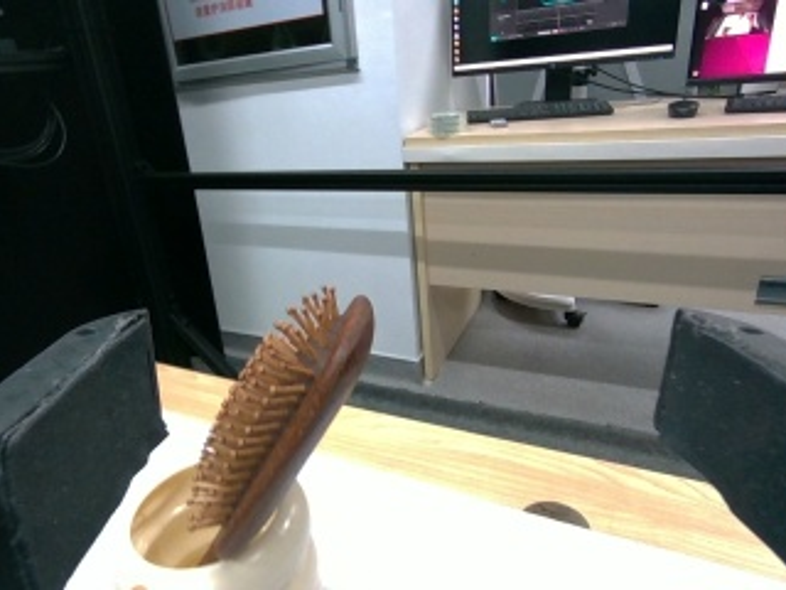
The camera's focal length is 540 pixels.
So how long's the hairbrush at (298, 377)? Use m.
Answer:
Somewhere around 0.110m.
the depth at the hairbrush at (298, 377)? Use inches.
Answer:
Estimated at 8.1in.
